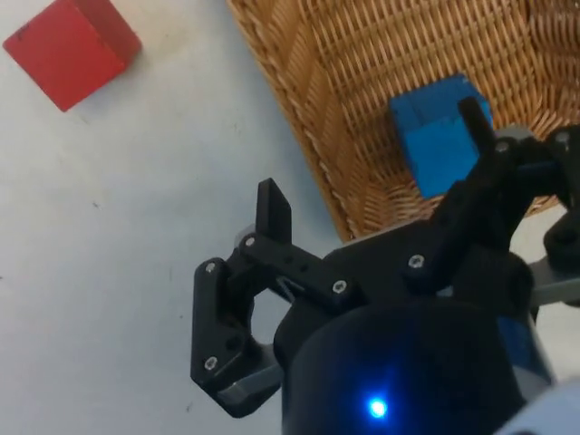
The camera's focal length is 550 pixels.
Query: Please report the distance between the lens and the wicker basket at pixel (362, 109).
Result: Approx. 36.7 cm.
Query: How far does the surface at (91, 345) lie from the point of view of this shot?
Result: Approx. 50.8 cm.
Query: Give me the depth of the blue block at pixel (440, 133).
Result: Approx. 31.9 cm.
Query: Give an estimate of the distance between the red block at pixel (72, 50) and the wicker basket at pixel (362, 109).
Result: Approx. 17.9 cm.
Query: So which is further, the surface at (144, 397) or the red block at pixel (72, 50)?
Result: The surface at (144, 397).
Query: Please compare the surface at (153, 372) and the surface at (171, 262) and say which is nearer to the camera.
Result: The surface at (171, 262).
